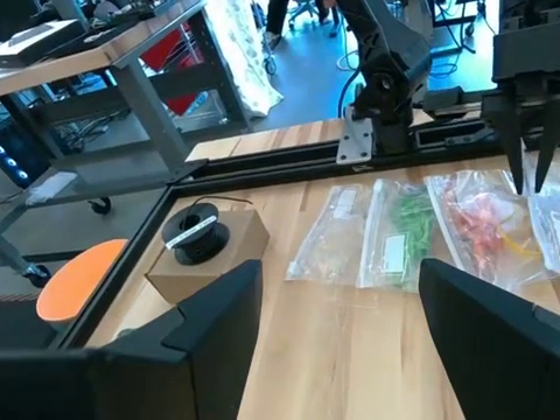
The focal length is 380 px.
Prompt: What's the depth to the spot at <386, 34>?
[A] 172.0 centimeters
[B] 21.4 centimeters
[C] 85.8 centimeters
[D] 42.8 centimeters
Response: D

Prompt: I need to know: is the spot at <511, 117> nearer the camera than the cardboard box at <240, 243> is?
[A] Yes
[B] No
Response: A

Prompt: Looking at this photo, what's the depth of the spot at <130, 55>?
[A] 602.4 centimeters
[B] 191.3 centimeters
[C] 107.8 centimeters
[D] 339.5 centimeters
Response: C

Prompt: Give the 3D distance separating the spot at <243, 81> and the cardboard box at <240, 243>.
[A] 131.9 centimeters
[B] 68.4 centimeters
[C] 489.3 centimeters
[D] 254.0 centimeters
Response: D

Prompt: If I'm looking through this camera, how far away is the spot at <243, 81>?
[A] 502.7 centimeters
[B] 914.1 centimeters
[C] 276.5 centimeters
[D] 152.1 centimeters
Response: C

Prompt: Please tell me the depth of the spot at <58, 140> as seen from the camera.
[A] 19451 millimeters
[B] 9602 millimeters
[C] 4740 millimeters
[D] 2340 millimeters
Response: D

